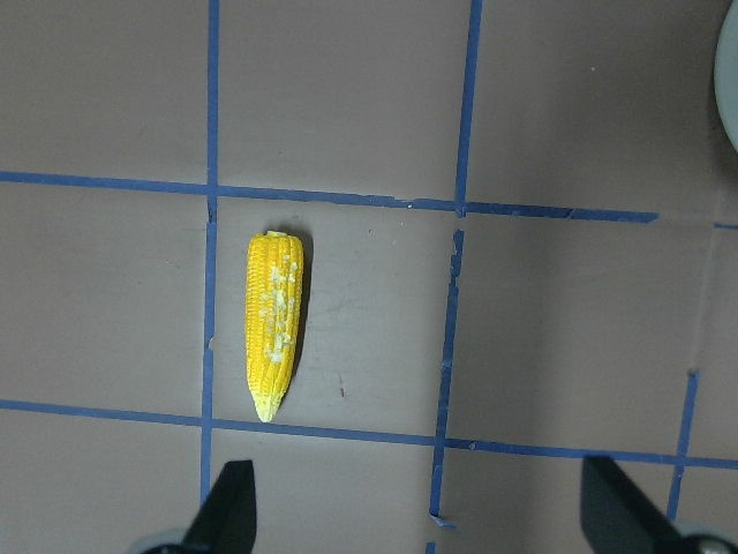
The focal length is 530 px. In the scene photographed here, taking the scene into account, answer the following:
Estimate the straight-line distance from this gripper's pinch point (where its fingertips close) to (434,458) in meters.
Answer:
0.411

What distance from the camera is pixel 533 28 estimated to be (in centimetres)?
47.6

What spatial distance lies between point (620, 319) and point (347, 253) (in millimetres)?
271

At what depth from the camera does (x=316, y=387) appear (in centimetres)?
54.2

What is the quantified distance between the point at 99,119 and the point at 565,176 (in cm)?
44.2

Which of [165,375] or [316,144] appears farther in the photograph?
[165,375]

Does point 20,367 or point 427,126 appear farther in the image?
point 20,367

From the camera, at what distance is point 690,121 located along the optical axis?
1.583 feet

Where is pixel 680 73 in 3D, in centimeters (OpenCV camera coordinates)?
(27.6, -18.4, 47.6)

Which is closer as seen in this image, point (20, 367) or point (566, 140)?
point (566, 140)

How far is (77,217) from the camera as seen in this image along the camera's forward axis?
52.5cm

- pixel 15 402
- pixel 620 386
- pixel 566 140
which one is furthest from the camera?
pixel 15 402

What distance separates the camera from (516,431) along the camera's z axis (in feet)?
1.767

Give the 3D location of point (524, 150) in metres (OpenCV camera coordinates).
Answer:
(0.140, -0.119, 0.494)

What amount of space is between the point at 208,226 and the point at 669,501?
0.539 metres

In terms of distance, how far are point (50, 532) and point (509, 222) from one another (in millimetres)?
591

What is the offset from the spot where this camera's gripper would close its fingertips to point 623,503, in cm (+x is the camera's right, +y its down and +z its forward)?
(4.4, -0.7, -4.0)

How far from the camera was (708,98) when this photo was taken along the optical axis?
47.8 centimetres

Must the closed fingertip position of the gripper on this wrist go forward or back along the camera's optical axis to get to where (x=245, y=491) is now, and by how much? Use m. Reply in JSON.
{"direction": "back", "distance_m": 0.026}

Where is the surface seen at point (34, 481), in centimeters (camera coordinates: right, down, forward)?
(-36.5, 21.9, 57.4)

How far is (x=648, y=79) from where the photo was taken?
0.478 meters

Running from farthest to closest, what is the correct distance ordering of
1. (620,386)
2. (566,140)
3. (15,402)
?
1. (15,402)
2. (620,386)
3. (566,140)

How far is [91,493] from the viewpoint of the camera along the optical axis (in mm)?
573

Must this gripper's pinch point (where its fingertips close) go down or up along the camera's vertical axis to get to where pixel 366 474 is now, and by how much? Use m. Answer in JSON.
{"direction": "down", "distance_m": 0.145}

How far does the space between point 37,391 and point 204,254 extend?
0.773 feet

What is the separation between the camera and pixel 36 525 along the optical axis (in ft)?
1.913

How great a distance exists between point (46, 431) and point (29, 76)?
35.8 cm
